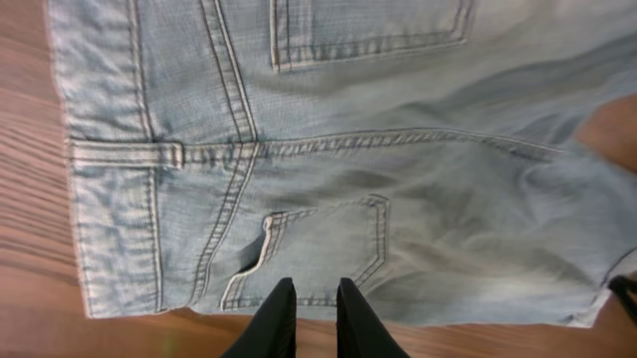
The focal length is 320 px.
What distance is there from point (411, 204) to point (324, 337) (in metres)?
0.168

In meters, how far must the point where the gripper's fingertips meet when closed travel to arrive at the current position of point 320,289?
0.227

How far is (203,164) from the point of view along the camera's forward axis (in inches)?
9.07

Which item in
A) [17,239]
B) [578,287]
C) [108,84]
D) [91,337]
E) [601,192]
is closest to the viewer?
[108,84]

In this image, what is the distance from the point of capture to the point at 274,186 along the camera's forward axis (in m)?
0.252

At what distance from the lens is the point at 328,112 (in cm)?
23.2

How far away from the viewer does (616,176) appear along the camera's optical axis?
292 mm

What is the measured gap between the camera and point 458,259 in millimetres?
325

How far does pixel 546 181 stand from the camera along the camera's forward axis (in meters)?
0.303

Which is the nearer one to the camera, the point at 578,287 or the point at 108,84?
the point at 108,84

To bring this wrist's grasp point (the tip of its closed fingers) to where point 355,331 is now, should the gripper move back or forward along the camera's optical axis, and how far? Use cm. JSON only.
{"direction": "back", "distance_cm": 3.2}

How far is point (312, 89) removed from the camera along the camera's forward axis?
0.728ft

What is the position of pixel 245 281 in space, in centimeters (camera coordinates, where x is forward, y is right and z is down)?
(28.8, -6.6, 9.1)

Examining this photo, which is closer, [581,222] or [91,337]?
[91,337]

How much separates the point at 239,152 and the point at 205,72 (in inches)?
2.29

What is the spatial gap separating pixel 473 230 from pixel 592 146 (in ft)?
0.395

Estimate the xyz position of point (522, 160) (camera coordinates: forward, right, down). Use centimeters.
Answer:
(28.7, 18.2, -1.7)

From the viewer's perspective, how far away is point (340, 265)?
0.302 meters

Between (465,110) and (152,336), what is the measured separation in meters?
0.333

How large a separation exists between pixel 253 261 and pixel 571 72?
0.983 ft

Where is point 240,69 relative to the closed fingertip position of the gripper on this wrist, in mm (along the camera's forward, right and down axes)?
(111, -50, -105)

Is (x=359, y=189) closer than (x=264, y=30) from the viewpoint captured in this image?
No

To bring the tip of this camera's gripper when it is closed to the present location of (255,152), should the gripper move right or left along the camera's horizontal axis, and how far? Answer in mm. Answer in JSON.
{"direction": "left", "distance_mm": 45}

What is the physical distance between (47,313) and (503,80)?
0.404 m

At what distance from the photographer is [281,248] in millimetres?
282

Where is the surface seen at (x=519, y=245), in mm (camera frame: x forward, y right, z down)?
(333, 207, 68)

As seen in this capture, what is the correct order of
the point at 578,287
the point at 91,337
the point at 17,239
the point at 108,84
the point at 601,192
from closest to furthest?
the point at 108,84, the point at 17,239, the point at 91,337, the point at 601,192, the point at 578,287
